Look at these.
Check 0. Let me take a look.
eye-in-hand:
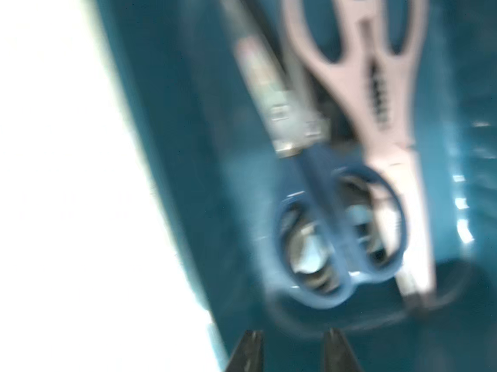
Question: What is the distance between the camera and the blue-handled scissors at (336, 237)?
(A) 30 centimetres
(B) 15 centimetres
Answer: (B) 15 centimetres

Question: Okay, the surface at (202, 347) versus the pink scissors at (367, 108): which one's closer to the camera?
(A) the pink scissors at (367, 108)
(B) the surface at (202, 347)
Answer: (A) the pink scissors at (367, 108)

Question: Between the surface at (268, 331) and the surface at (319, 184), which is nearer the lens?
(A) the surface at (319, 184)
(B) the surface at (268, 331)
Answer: (A) the surface at (319, 184)

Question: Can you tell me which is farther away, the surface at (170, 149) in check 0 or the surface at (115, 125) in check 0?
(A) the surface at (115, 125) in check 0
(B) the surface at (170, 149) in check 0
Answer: (A) the surface at (115, 125) in check 0

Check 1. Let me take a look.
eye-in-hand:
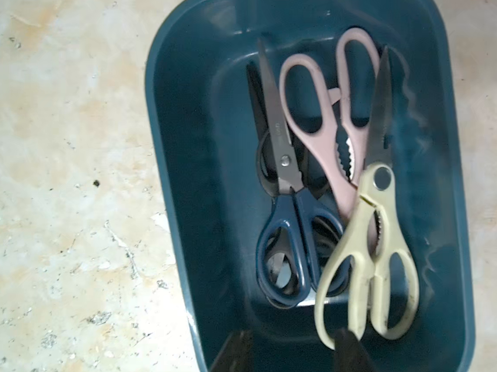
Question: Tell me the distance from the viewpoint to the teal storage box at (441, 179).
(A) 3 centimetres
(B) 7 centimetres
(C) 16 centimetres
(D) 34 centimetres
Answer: (C) 16 centimetres

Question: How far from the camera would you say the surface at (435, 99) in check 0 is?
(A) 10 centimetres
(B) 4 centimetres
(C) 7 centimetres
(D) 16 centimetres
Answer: (D) 16 centimetres

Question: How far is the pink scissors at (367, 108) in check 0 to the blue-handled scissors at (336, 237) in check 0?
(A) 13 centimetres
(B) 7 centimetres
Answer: (B) 7 centimetres

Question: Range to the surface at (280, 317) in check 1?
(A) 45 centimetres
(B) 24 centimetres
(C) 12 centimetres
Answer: (B) 24 centimetres

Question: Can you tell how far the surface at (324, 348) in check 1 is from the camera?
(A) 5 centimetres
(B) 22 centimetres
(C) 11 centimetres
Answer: (B) 22 centimetres

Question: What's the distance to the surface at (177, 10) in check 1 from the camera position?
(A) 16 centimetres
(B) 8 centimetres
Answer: (A) 16 centimetres

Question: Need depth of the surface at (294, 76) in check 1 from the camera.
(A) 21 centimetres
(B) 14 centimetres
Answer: (A) 21 centimetres

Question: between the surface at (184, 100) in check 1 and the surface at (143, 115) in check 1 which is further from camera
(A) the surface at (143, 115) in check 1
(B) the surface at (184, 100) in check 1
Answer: (A) the surface at (143, 115) in check 1

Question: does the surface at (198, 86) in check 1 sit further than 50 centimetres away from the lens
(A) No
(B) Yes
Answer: (A) No

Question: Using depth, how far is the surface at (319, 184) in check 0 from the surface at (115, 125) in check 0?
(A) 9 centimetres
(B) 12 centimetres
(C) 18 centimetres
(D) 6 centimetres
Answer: (B) 12 centimetres

